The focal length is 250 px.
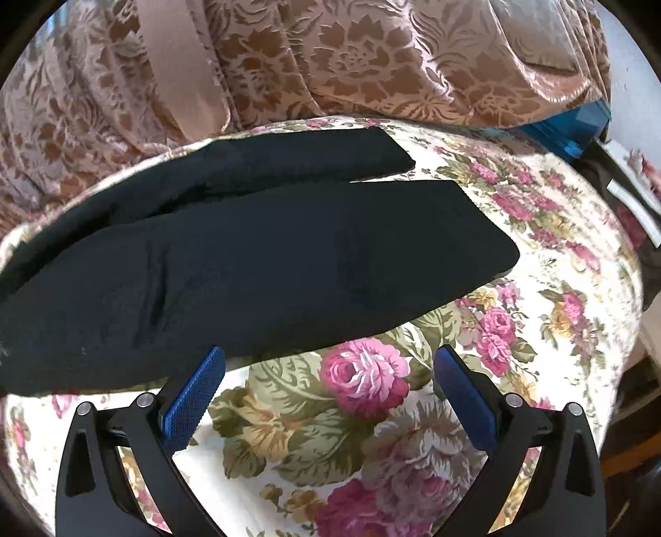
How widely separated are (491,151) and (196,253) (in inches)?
20.12

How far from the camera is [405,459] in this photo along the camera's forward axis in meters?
0.107

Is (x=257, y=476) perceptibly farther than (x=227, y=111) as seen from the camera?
No

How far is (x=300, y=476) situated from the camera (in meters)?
0.101

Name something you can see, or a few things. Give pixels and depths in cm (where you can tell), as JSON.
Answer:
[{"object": "bedspread", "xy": [372, 413], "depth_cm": 12.7}, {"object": "blue box", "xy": [578, 128]}]

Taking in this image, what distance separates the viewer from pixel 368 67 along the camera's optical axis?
322mm

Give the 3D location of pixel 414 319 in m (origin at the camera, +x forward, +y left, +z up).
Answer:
(0.172, -0.059, -0.031)

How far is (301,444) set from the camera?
0.374 ft

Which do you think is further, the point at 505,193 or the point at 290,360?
the point at 505,193

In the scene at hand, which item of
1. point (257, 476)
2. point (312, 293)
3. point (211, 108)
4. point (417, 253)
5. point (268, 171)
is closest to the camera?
point (257, 476)

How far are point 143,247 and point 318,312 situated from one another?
18.0 centimetres

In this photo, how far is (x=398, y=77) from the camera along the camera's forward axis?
1.059 ft

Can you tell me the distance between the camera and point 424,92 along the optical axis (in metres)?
0.335

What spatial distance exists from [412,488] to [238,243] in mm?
210

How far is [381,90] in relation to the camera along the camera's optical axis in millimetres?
363

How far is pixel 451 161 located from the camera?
32.5 centimetres

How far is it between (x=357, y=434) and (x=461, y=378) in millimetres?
68

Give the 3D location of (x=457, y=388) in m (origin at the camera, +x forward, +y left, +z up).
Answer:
(0.086, -0.050, -0.045)
